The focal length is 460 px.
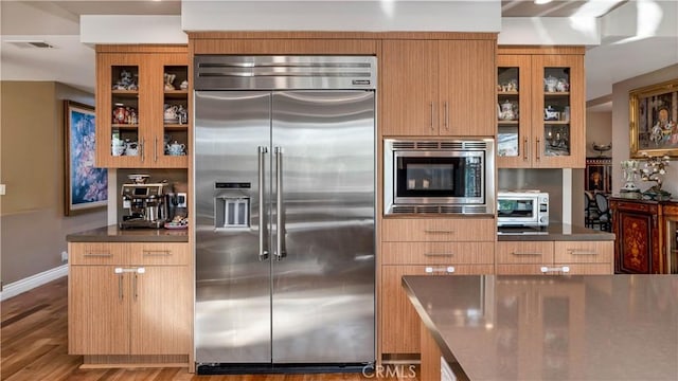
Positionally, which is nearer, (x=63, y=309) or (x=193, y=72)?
(x=193, y=72)

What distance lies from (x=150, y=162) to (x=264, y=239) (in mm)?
1077

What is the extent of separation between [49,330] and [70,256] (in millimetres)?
1298

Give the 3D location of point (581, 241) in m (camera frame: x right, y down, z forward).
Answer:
(1.68, 0.36, 3.21)

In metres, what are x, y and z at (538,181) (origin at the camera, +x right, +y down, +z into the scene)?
(1.65, -0.07, 3.82)

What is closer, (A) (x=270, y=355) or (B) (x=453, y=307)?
(B) (x=453, y=307)

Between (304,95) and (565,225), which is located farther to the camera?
(565,225)

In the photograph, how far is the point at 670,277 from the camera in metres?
1.86

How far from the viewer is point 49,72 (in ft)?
16.3

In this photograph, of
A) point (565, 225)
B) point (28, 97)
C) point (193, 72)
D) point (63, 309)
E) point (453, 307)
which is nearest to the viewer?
point (453, 307)

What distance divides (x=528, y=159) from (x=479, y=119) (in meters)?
0.62

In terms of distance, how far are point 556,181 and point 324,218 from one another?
205 cm

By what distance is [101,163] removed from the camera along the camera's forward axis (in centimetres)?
338

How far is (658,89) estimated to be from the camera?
5.01m

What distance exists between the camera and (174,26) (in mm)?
3324

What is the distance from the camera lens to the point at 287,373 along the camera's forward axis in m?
3.11

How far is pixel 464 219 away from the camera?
3156 millimetres

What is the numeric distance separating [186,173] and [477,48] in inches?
94.3

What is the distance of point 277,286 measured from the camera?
308 cm

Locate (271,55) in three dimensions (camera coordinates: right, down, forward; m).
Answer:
(-0.45, -0.90, 3.09)

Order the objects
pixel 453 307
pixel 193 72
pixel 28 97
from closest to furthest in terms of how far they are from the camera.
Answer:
pixel 453 307
pixel 193 72
pixel 28 97

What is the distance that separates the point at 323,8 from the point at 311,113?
703 mm

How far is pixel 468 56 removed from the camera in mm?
3158
